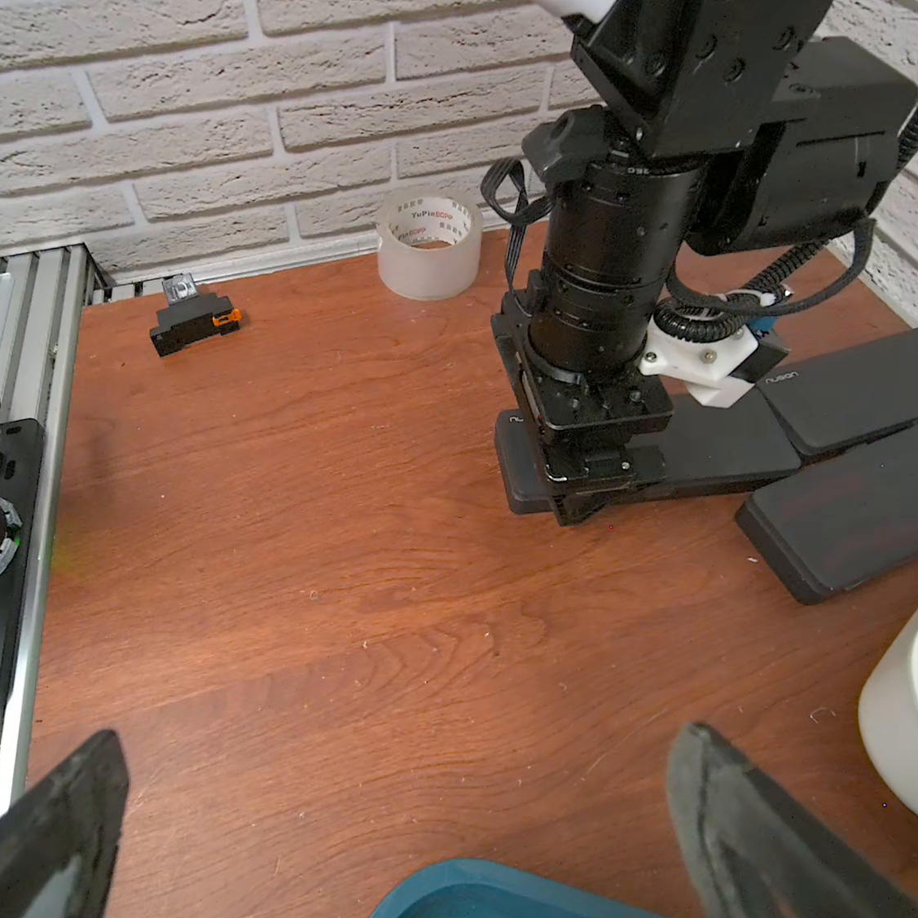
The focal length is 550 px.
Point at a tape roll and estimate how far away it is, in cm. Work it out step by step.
Location: (428, 226)
Opposite edges: (379, 246), (480, 246)
Apparent size = 480 - 379 = 101 px
Physical size ≈ 8.9 cm
Distance = focal length × physical size / apparent size = 550 × 8.9 / 101 = 48.5 cm
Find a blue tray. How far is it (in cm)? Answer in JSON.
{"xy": [531, 902], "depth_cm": 21.0}
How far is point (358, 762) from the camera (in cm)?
29.8
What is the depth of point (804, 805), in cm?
28.3
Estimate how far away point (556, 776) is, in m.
0.292
